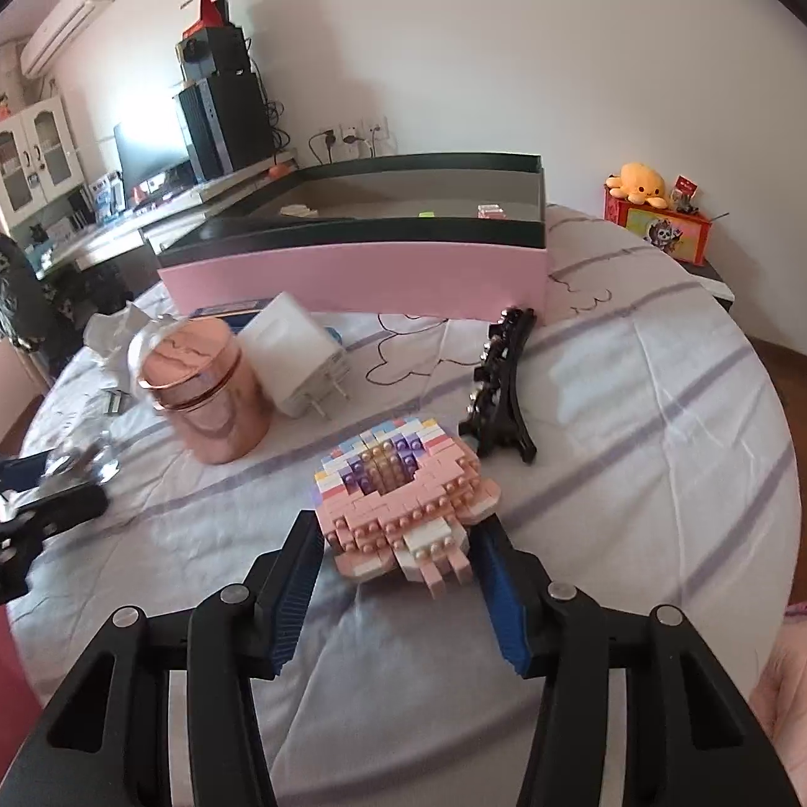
(1) Give me the width of the pink brick model seen at <403, 488>, please. Report lengths in mm. Just the number.
Solution: 51
(2) Can the hand, opened 18 mm, get around the white charger?
Solution: No
(3) Not the pixel distance, the real one: how far is the copper jar seen at <200, 379> from the white charger seen at <300, 362> (mm)? Just the number.
Solution: 46
